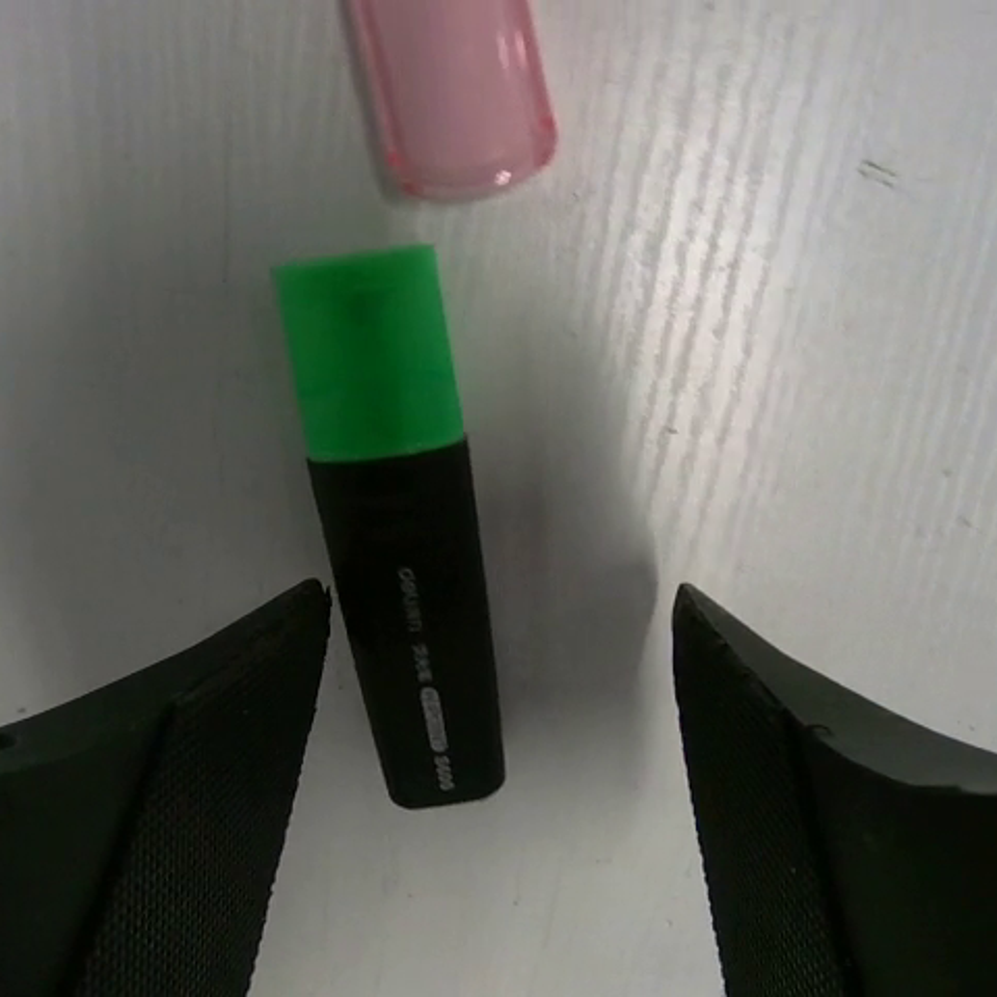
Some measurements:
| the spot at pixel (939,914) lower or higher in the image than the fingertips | Lower |
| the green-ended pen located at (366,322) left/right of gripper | Left |
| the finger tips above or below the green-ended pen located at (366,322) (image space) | Below |
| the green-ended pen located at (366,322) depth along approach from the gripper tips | 0.020 m |
